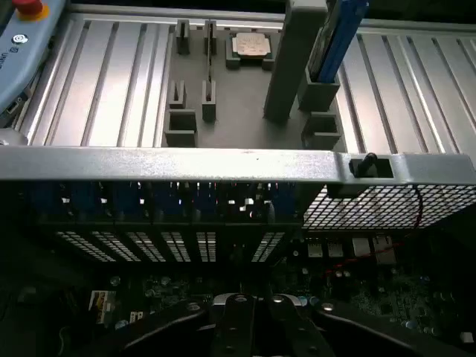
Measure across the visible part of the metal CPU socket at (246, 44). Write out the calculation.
Real size ≈ 5.0 cm
Edge pixels: (232, 44), (269, 44)
Size in the image = 269 − 232 = 37 px
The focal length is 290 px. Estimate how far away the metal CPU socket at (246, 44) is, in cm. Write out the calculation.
Distance = focal length × real size / size in the image = 290 × 5.0 / 37 = 39.2 cm
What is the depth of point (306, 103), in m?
0.35
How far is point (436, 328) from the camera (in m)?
0.24
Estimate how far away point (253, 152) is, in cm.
13.2
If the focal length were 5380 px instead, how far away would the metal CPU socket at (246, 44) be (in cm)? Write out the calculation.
Distance = focal length × real size / size in the image = 5380 × 5.0 / 37 = 727.0 cm
